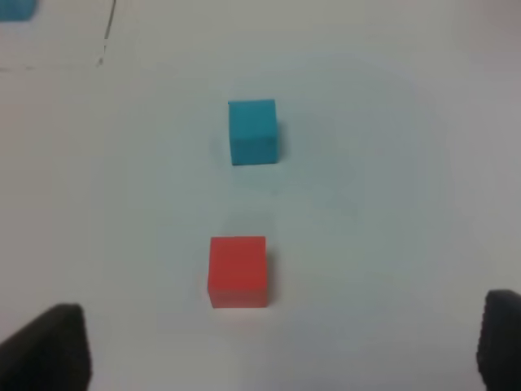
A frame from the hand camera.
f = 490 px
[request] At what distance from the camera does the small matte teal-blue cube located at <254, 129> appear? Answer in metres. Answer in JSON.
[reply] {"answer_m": 0.379}
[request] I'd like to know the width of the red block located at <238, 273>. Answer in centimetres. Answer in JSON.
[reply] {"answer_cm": 3.8}
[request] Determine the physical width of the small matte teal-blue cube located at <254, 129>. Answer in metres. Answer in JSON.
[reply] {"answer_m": 0.037}
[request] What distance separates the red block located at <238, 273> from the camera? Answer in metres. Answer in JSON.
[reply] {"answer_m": 0.318}
